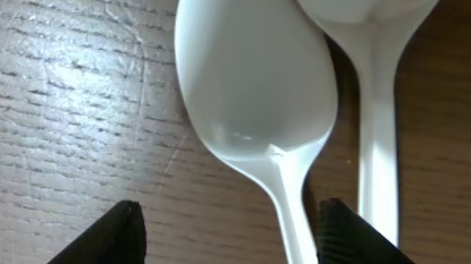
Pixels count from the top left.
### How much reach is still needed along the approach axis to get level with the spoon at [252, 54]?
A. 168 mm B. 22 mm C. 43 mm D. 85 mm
B

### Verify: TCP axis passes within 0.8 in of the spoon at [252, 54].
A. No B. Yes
A

